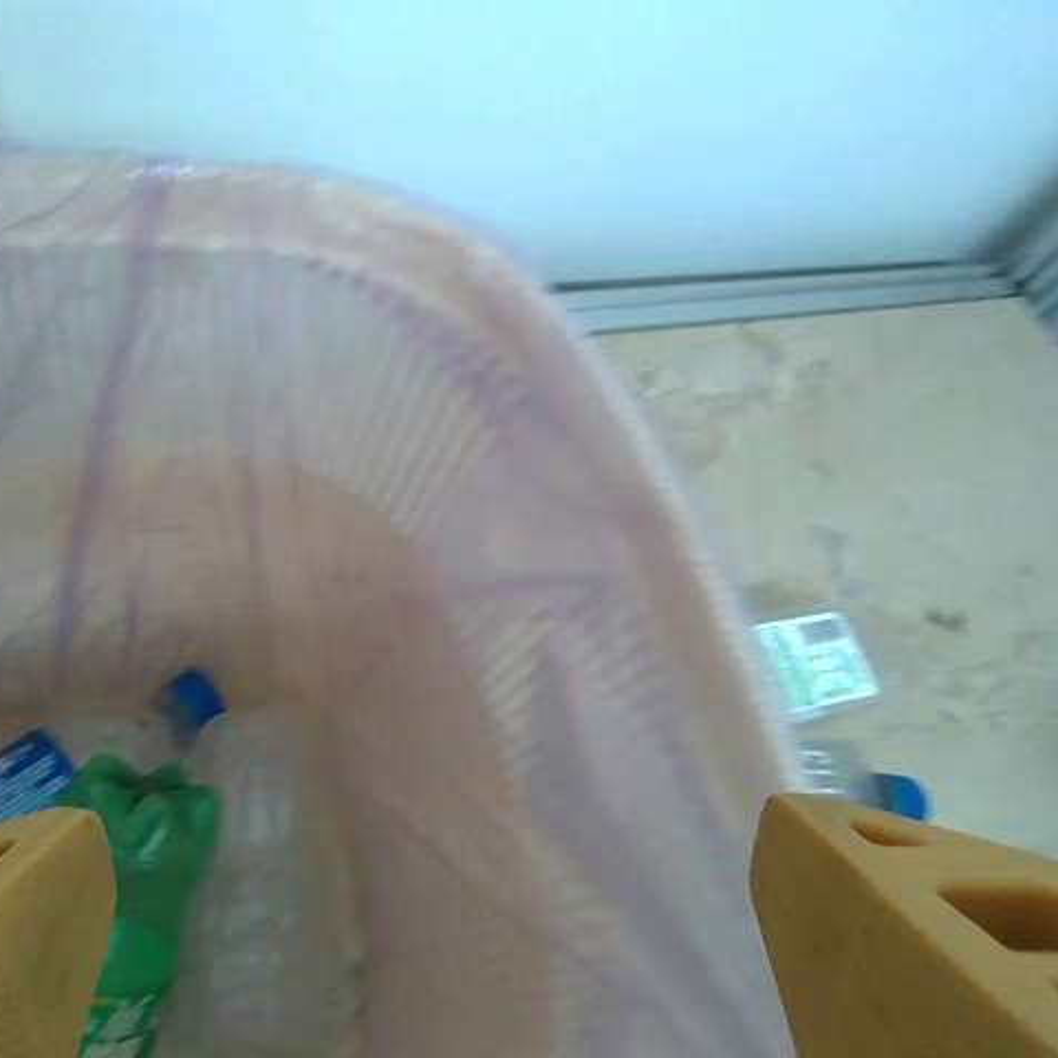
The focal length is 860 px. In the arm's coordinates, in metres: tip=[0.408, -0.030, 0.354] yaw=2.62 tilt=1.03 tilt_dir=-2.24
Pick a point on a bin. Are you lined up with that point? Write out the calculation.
Bin: pixel (448, 441)
Spot straight below the gripper: (244, 996)
Offset right in the picture ≈ 0.025 m
Offset up in the picture ≈ 0.117 m
Picture right, in the arm's axes = (cos(yaw), sin(yaw)) = (cos(2.62), sin(2.62)) = (-0.867, 0.498)
Picture up, in the arm's axes = (-sin(yaw), cos(yaw)) = (-0.498, -0.867)
Move = offset right · picture right + offset up · picture up = 0.025 · (-0.867, 0.498) + 0.117 · (-0.498, -0.867) = (-0.080, -0.089) m
Target = tip + move = (0.408, -0.030) + (-0.080, -0.089) = (0.328, -0.119) m
Distance to move = √((-0.080)² + (-0.089)²) = 0.120 m
Lined up (within 0.02 m)? 0.120 ≥ 0.02, so no
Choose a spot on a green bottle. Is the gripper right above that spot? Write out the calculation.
Green bottle: pixel (150, 871)
Spot straight below the gripper: (244, 996)
Offset right in the picture ≈ -0.040 m
Offset up in the picture ≈ 0.036 m
Picture right, in the arm's axes = (cos(yaw), sin(yaw)) = (cos(2.62), sin(2.62)) = (-0.867, 0.498)
Picture up, in the arm's axes = (-sin(yaw), cos(yaw)) = (-0.498, -0.867)
Move = offset right · picture right + offset up · picture up = -0.040 · (-0.867, 0.498) + 0.036 · (-0.498, -0.867) = (0.017, -0.051) m
Target = tip + move = (0.408, -0.030) + (0.017, -0.051) = (0.425, -0.081) m
Distance to move = √(0.017² + (-0.051)²) = 0.054 m
Lined up (within 0.02 m)? 0.054 ≥ 0.02, so no
